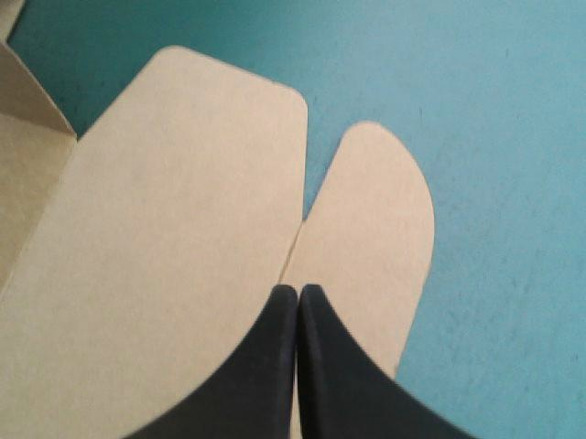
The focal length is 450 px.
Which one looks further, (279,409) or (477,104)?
(477,104)

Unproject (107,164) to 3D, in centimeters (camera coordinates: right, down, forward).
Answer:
(-14.5, -2.7, 35.8)

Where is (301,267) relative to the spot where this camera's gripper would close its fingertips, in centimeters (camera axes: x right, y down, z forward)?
(0.6, 2.1, 22.2)

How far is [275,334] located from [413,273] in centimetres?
27.0

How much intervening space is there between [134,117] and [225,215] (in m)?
0.109

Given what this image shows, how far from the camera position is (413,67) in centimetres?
37.3

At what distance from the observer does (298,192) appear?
35.5 centimetres

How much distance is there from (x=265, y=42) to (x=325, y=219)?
0.512 feet

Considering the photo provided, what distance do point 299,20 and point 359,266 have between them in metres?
0.210

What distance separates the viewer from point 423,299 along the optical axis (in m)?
0.339

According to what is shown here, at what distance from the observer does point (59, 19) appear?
0.382 m

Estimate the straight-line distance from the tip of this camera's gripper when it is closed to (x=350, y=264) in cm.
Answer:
22.7

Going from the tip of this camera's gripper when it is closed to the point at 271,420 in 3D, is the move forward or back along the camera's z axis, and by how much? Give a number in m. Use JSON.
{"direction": "back", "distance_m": 0.059}

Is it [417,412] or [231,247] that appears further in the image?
[231,247]

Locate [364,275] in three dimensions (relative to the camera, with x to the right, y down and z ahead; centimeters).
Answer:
(5.5, 5.9, 34.2)

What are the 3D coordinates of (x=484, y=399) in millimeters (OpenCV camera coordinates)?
(138, 144, 326)

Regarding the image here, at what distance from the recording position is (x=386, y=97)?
368mm

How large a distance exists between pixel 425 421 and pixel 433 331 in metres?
0.292

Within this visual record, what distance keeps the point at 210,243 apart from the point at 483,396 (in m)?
0.228

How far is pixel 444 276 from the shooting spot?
1.121 feet

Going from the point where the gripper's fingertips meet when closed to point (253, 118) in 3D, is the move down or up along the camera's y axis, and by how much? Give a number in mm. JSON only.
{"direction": "up", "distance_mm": 97}

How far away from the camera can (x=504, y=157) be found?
1.175ft

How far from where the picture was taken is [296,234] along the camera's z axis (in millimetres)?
349

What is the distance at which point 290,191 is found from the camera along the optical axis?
0.355m
